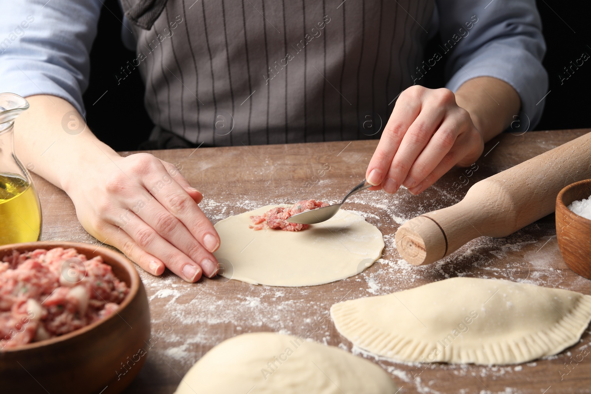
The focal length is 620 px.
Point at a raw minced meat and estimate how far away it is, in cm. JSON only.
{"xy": [283, 215], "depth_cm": 52.3}
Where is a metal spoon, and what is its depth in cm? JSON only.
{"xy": [325, 210], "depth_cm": 51.4}
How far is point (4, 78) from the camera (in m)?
0.588
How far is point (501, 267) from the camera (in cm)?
46.8
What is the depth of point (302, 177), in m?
0.602
